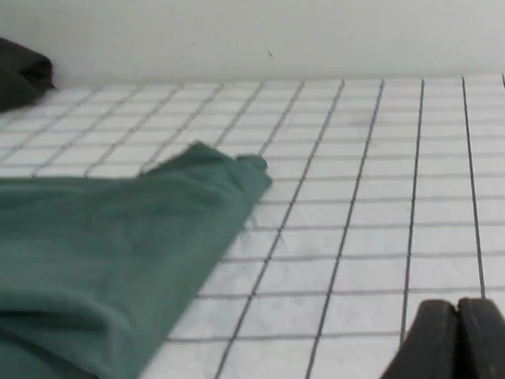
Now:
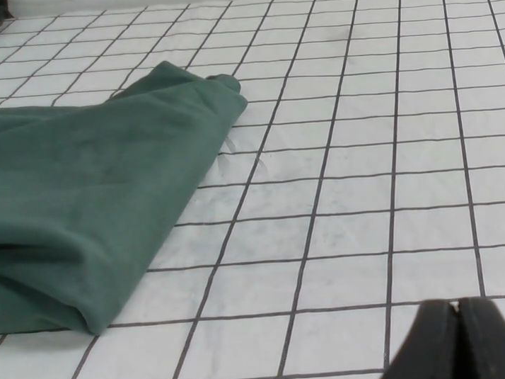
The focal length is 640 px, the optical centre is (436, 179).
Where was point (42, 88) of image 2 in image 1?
[77, 157]
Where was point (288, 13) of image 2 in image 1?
[316, 97]
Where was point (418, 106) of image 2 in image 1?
[435, 191]
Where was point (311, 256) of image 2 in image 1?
[325, 333]
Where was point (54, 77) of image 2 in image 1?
[89, 148]
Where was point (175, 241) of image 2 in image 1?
[194, 312]
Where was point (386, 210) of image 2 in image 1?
[400, 291]
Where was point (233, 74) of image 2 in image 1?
[261, 154]
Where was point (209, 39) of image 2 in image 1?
[239, 118]
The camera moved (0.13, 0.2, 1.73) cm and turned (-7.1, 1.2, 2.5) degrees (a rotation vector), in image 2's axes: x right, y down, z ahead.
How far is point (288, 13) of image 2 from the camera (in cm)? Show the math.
Match in image 1: (316, 97)
Lens distortion: small
Corrected for the turn = (316, 97) rotated by (7.1, -1.2, -2.5) degrees = (294, 20)
Parallax in y = 20 - 13 = 7 px, too small to triangulate
Depth by eye ≈ 68.8 cm
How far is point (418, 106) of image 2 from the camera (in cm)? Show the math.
Match in image 1: (435, 191)
Lens distortion: small
Corrected for the turn = (435, 191) rotated by (7.1, -1.2, -2.5) degrees = (420, 112)
Parallax in y = 112 - 106 = 6 px, too small to triangulate
Depth by eye ≈ 50.5 cm
